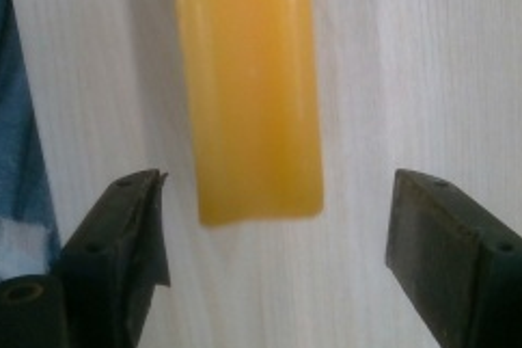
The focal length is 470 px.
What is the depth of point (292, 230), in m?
0.181
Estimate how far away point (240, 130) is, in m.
0.126
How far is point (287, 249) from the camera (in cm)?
18.3
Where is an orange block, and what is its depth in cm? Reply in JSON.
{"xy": [253, 65], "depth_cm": 12.3}
